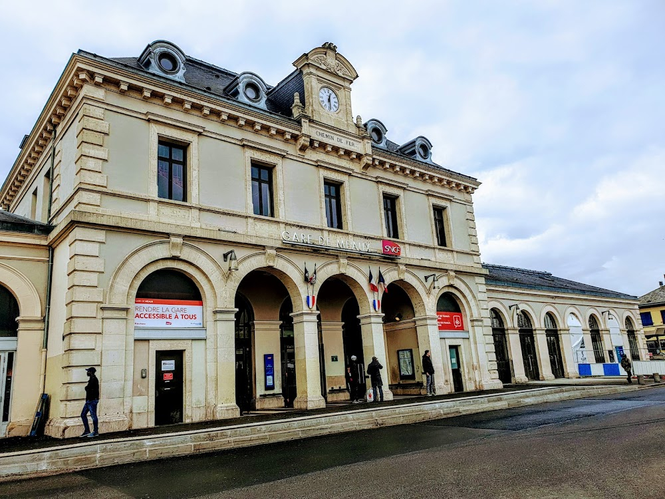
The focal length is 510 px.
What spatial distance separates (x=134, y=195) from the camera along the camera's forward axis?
15000 millimetres

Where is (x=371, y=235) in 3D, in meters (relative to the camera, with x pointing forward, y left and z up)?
(20.81, -1.60, 0.56)

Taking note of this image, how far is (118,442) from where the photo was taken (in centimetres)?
1038

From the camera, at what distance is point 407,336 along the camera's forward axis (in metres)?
22.8

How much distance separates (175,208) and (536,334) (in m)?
22.9

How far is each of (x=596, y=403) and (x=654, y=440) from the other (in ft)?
27.2

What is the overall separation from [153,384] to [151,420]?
0.98 meters

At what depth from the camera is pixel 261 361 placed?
63.0ft

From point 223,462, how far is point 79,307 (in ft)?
21.1

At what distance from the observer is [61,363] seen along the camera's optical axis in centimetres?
1338

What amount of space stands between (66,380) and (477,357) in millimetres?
17100

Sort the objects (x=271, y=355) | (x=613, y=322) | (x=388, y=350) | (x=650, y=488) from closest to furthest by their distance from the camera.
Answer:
(x=650, y=488) < (x=271, y=355) < (x=388, y=350) < (x=613, y=322)

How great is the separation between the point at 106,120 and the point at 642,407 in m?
17.8

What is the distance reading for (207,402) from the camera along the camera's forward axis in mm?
14914

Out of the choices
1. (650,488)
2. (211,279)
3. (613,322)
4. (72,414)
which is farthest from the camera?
(613,322)

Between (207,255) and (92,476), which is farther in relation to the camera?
(207,255)

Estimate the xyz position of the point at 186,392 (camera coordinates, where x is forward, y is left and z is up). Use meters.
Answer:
(14.76, 4.26, -4.18)

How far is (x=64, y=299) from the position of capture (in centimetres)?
1379

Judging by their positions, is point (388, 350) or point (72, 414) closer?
point (72, 414)

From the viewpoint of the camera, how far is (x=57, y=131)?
56.1 feet

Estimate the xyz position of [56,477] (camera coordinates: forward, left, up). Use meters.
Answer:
(9.02, 4.92, -4.06)

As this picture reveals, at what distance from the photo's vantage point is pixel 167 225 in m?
15.2

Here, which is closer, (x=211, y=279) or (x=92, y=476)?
(x=92, y=476)
